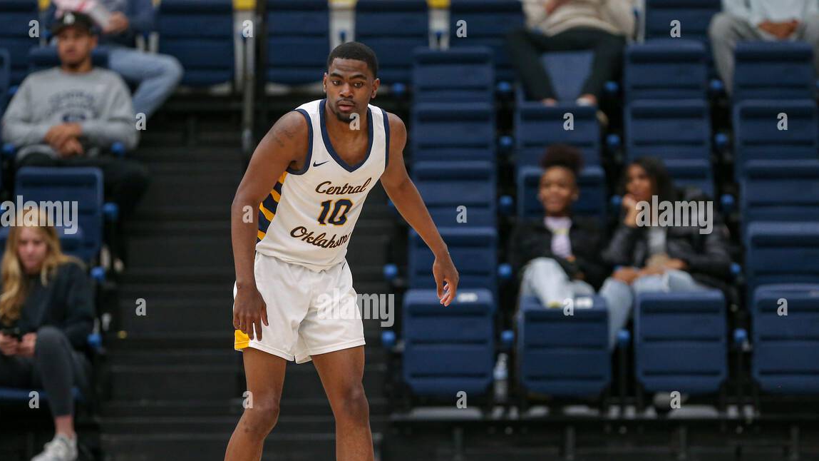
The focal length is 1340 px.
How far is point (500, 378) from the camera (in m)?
7.53
